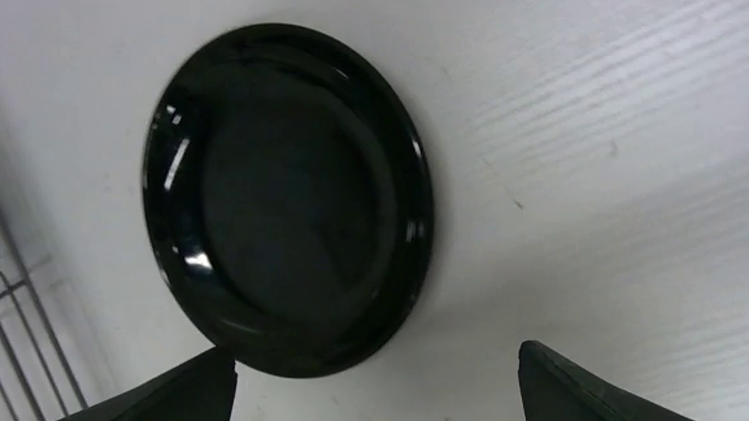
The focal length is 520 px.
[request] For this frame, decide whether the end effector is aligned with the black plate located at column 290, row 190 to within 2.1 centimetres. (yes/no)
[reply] No
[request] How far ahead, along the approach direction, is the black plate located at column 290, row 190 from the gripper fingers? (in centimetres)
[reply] 9.2 centimetres
